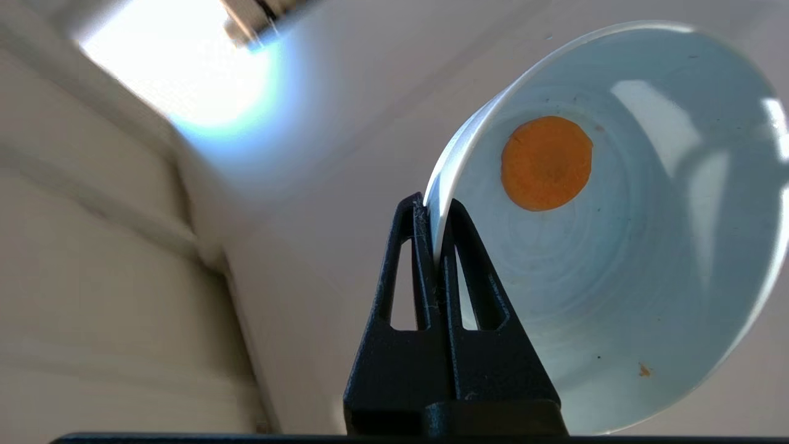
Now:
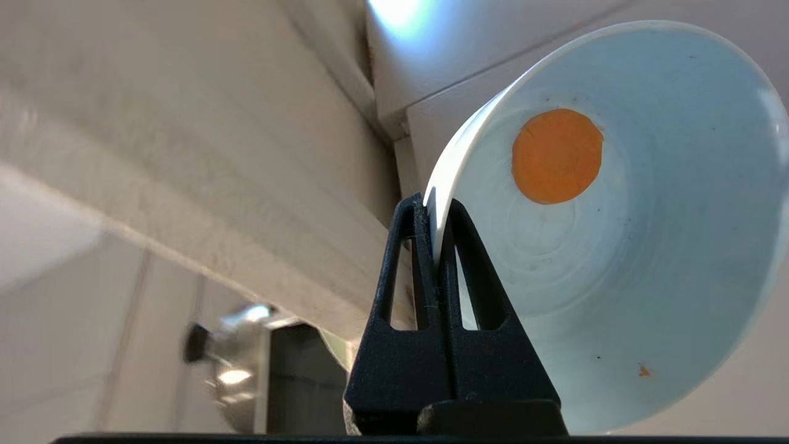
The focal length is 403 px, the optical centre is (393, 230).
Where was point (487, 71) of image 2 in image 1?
[285, 192]
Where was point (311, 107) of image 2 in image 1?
[109, 283]
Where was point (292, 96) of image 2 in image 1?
[81, 284]
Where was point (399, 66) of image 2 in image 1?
[212, 196]
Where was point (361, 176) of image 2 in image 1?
[186, 324]
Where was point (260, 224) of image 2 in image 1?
out of view
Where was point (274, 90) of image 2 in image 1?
[53, 290]
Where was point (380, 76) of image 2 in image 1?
[196, 209]
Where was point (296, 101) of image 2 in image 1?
[87, 286]
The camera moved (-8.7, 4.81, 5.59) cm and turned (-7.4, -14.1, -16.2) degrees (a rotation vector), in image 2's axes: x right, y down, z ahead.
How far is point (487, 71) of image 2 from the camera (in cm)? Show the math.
Match in image 1: (285, 192)
Lens distortion: small
Without the rotation = (285, 192) rotated by (7.4, 14.1, 16.2) degrees = (406, 126)
Disparity in x = 406 - 487 = -81 px
Pixels from centre = 406 - 393 = 13 px
Depth = (focal length * move right - pixels from centre * move ahead) / disparity = (403 * (-8.7) - 13 * 5.59) / (-81) = (-3506.1 - 72.67) / (-81) = -3578.77 / (-81) = 44.2 cm
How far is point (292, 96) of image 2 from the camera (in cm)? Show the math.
Match in image 1: (81, 284)
Lens distortion: small
Without the rotation = (81, 284) rotated by (7.4, 14.1, 16.2) degrees = (219, 164)
Disparity in x = 219 - 292 = -73 px
Pixels from centre = 219 - 393 = -174 px
Depth = (focal length * move right - pixels from centre * move ahead) / disparity = (403 * (-8.7) - (-174) * 5.59) / (-73) = (-3506.1 - (-972.66)) / (-73) = -2533.44 / (-73) = 34.7 cm
